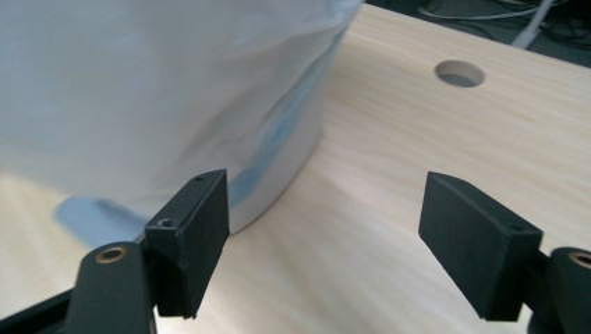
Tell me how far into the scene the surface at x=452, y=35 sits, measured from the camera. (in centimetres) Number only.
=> 35.7
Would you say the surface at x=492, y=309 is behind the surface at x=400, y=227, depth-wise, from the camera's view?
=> No.
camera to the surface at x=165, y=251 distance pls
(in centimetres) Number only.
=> 6.7
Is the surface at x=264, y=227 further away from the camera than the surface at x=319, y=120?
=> No.
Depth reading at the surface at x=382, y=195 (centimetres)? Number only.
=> 22.7
